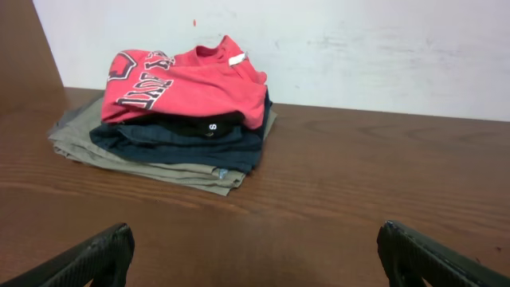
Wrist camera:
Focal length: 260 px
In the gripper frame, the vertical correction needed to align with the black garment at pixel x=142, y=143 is 8.3 cm down.
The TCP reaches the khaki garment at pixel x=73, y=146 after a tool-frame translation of 26.7 cm to the left, 9.6 cm down and 26.3 cm forward.
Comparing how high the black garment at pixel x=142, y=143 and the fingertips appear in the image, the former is higher.
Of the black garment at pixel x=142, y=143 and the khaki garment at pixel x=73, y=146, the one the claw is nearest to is the black garment.
